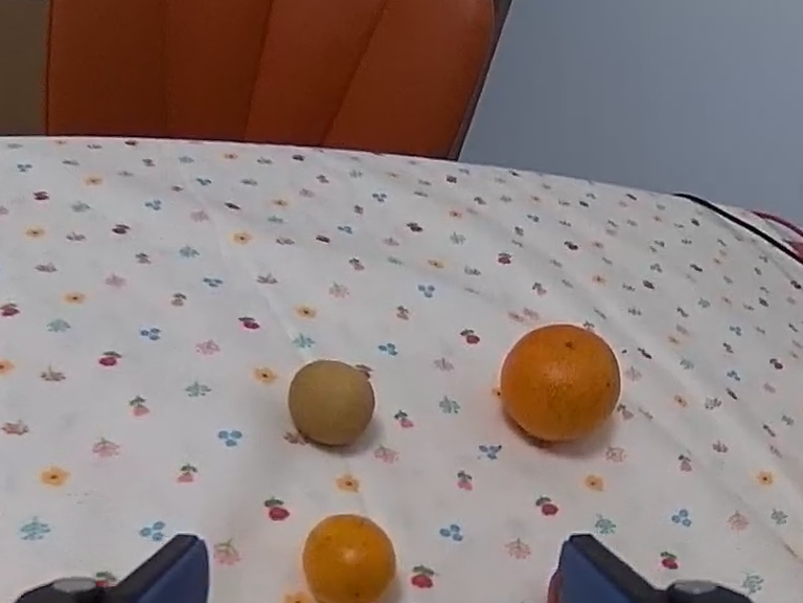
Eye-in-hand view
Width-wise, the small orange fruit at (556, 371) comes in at 4.2 centimeters.
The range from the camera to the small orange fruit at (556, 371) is 26.2 centimeters.
